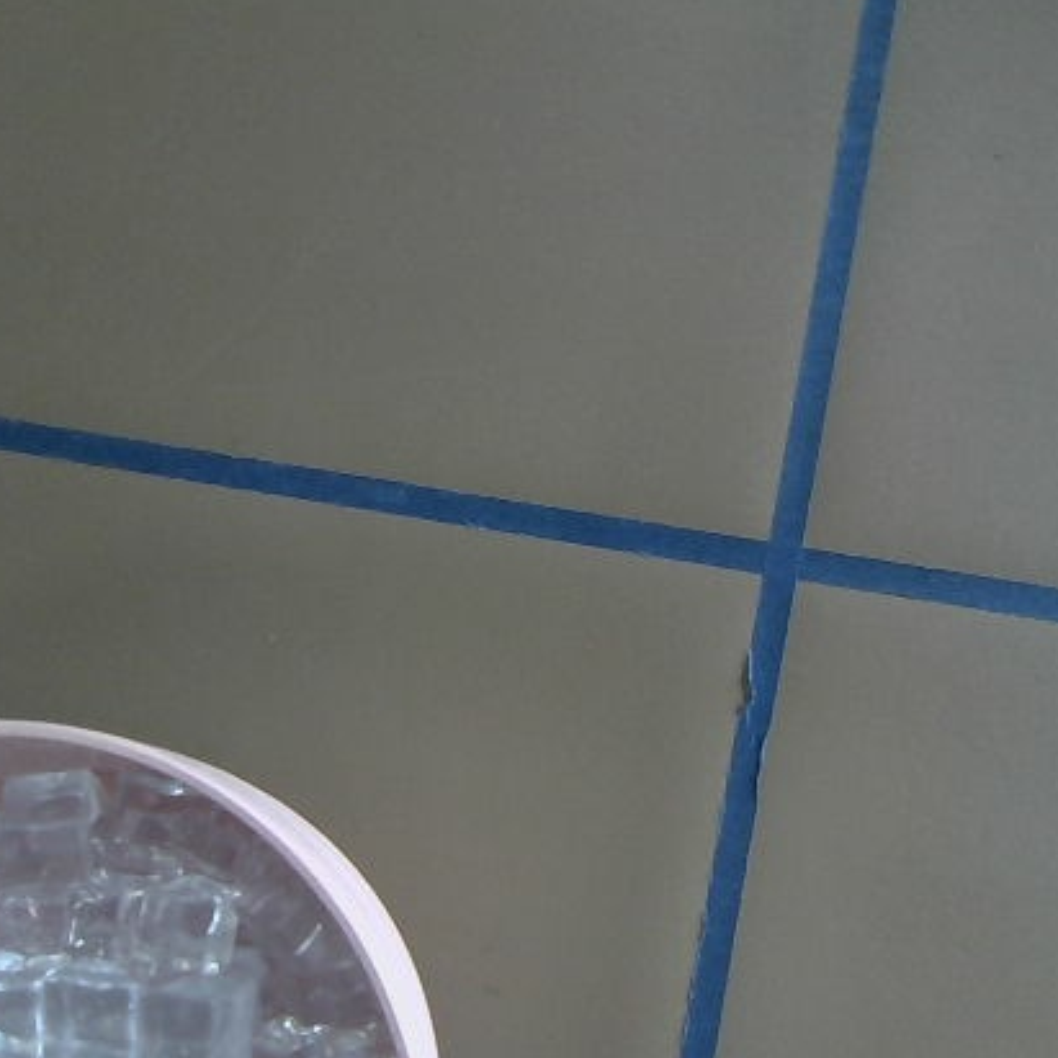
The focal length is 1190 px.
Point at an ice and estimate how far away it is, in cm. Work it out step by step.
Pixel: (91, 997)
Endpoints: (45, 1015), (137, 1015)
Size in the image = 137 − 45 = 92 px
Physical size ≈ 2.3 cm
Depth = focal length × physical size / size in the image = 1190 × 2.3 / 92 = 29.8 cm
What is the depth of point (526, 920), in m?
0.356
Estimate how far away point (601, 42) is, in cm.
37.3
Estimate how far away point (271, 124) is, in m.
0.376
